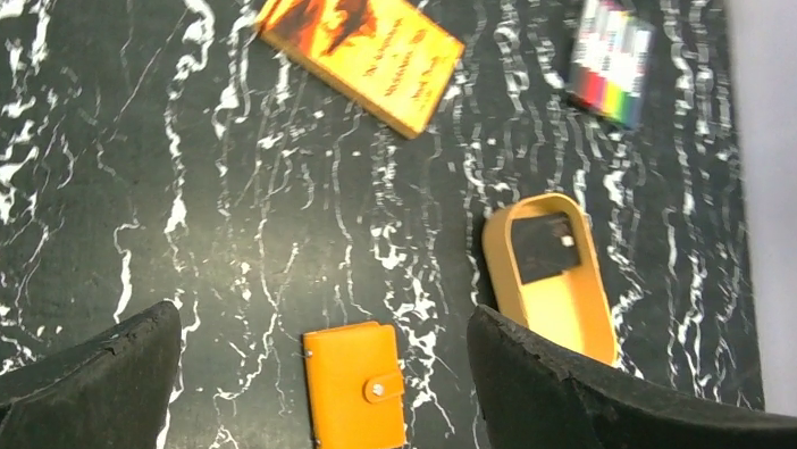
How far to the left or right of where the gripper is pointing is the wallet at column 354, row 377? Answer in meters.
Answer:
It's 0.022 m to the right.
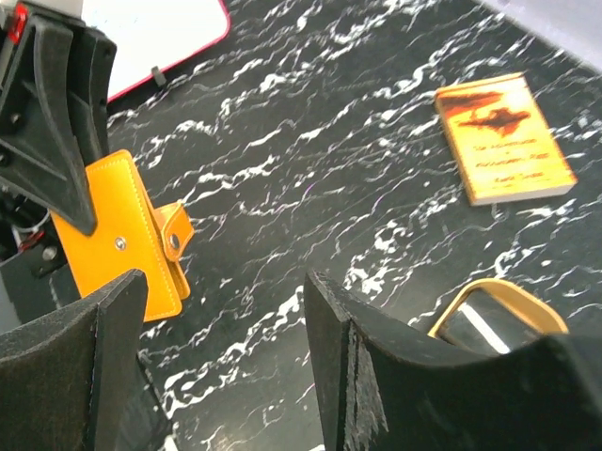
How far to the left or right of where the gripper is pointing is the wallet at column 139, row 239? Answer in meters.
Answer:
It's 0.055 m to the left.
